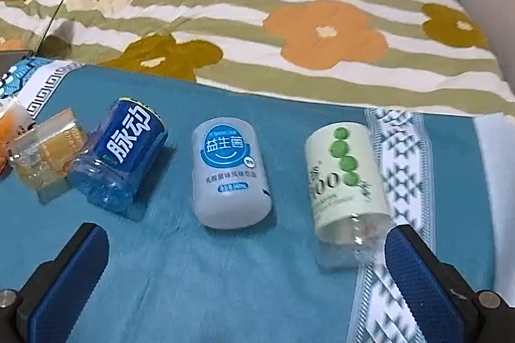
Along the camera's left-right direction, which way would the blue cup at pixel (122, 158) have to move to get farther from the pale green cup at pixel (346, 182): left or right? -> Left
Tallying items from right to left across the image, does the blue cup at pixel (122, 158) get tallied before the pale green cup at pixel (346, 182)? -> No
